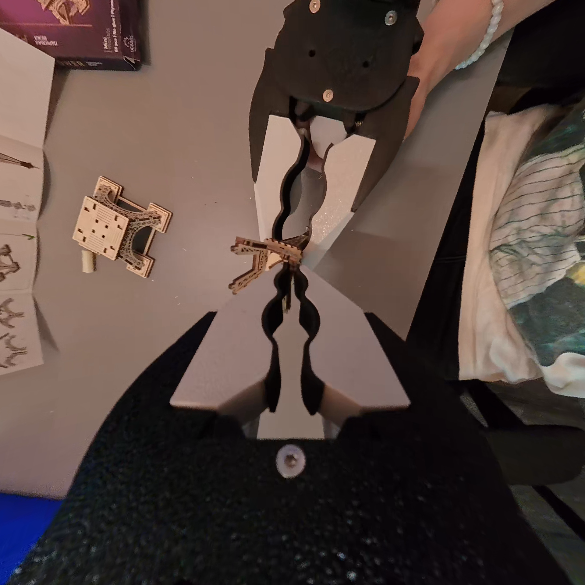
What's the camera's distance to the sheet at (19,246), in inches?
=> I'd say 10.9 inches.
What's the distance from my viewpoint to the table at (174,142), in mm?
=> The table at (174,142) sits about 259 millimetres away.
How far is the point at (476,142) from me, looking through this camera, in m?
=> The point at (476,142) sits about 0.313 metres away.
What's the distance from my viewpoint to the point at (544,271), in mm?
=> Looks like 256 millimetres.
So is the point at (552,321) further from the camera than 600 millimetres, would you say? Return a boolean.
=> false
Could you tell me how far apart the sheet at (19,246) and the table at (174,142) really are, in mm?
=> Around 212 millimetres.
